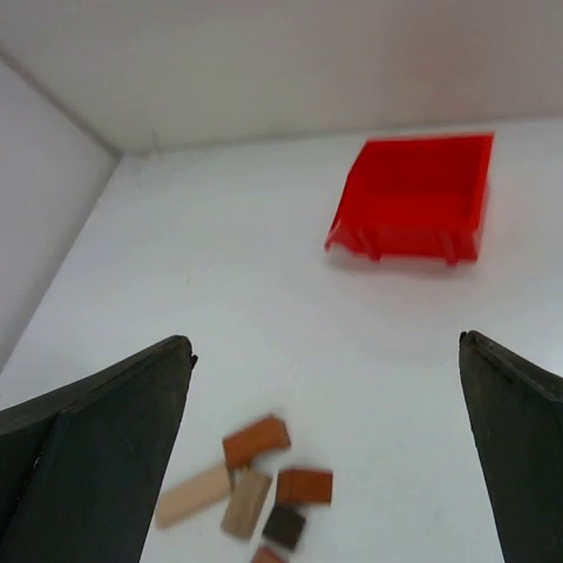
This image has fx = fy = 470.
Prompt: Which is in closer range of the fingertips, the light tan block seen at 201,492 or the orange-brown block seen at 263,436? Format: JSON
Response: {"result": "orange-brown block"}

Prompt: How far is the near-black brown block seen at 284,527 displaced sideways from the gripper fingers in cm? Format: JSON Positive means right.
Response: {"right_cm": -4}

